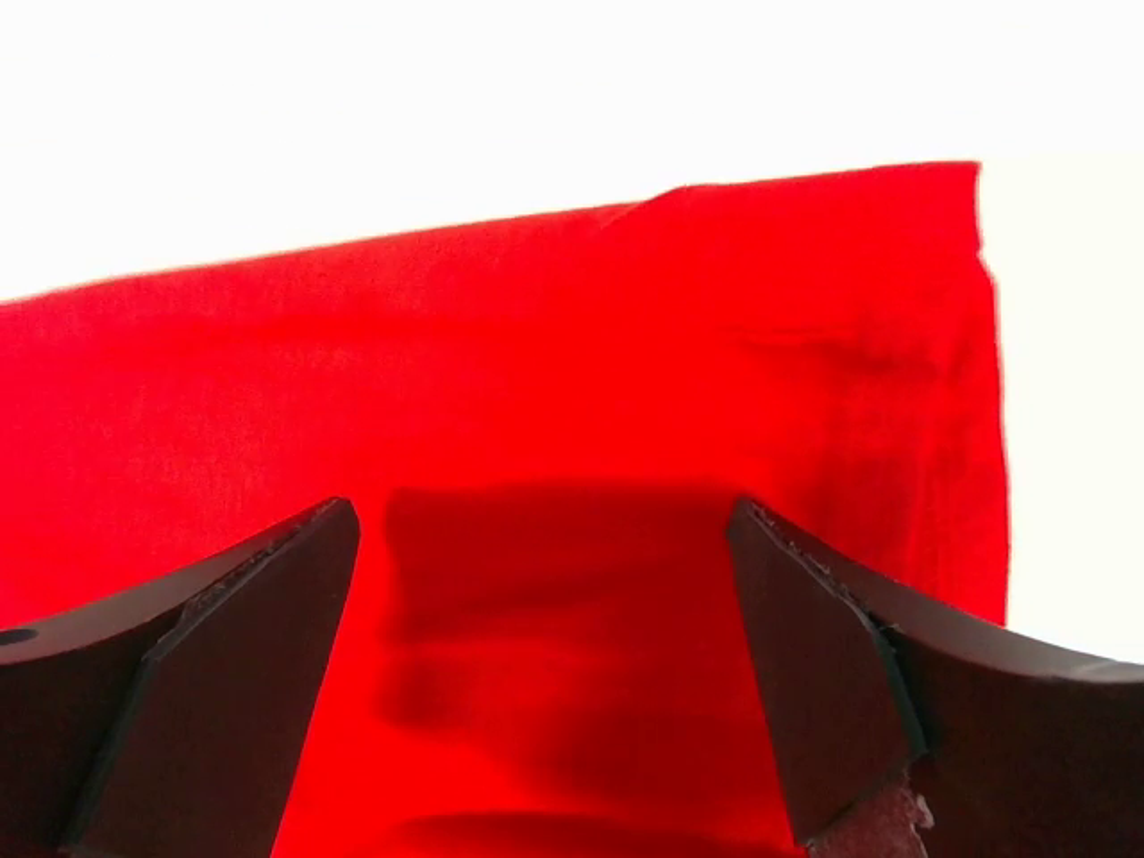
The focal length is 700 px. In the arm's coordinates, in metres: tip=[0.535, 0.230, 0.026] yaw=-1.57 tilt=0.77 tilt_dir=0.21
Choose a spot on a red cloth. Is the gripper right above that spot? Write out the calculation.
Red cloth: pixel (537, 412)
Going straight down, the gripper lands at: (542, 517)
Offset right in the image: about -0.001 m
Offset up in the image: about 0.023 m
Image right, in the arm's axes = (cos(yaw), sin(yaw)) = (cos(-1.57), sin(-1.57)) = (0.001, -1.000)
Image up, in the arm's axes = (-sin(yaw), cos(yaw)) = (1.000, 0.001)
Move = offset right * image right + offset up * image up = -0.001 * (0.001, -1.000) + 0.023 * (1.000, 0.001) = (0.023, 0.001) m
Goal = tip + move = (0.535, 0.230) + (0.023, 0.001) = (0.558, 0.231) m
Distance to move = sqrt(0.023^2 + 0.001^2) = 0.023 m
Lined up (within 0.02 m)? 0.023 >= 0.02, so no
